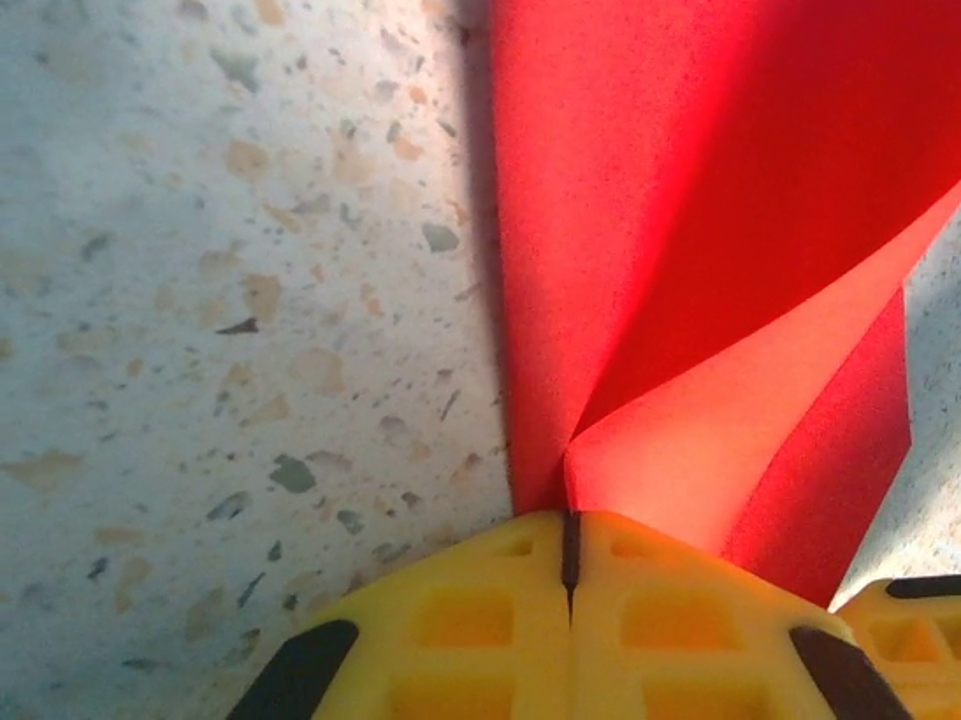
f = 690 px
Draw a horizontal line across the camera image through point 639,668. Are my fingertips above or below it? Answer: Above.
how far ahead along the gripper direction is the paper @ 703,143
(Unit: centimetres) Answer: 1.5 cm.
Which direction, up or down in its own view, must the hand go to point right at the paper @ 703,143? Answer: Up.
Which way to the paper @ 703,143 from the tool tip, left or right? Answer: Right.
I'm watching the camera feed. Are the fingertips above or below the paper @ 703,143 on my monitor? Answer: Below.
